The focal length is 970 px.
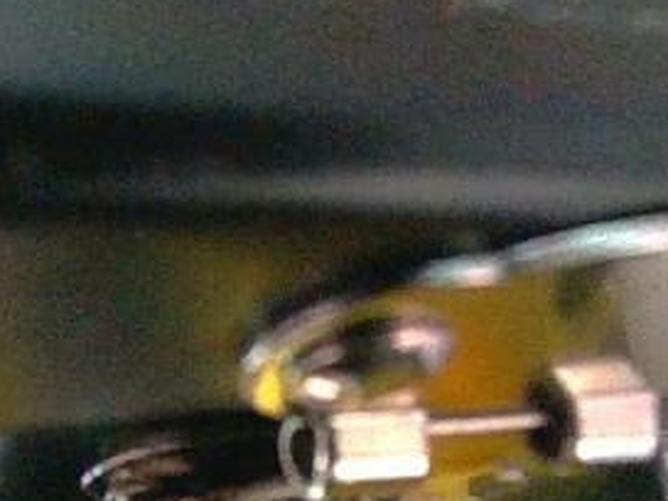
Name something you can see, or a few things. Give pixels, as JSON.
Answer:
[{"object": "hasp", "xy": [602, 298]}]

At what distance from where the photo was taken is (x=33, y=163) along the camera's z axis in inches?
1.44

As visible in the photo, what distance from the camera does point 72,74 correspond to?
1.43 inches

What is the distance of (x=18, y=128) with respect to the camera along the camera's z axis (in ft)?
0.118

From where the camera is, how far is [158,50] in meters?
0.038

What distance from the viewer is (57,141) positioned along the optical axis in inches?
1.45

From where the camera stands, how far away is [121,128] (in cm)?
3.8

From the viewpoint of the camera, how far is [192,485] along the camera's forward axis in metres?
0.061
